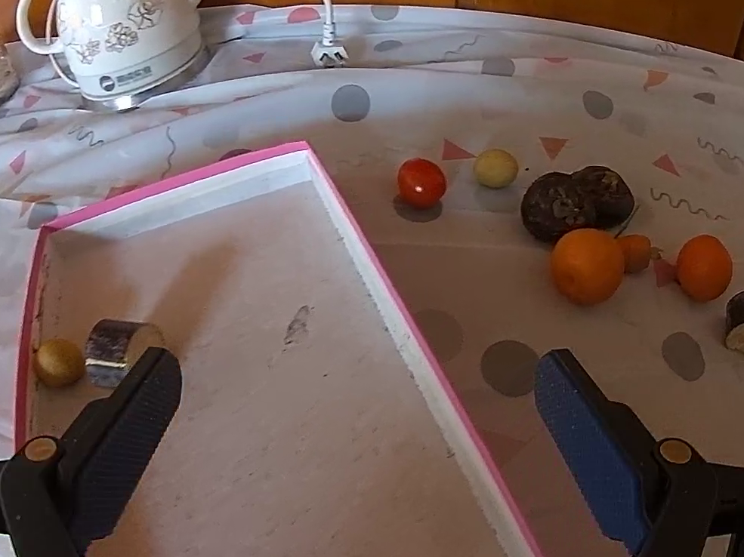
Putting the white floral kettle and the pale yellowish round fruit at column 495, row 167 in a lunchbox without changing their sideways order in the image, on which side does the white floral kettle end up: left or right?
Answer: left
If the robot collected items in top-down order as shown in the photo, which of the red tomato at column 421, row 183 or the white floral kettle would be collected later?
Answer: the red tomato
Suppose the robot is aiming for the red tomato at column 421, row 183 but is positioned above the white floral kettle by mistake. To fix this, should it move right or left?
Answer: right
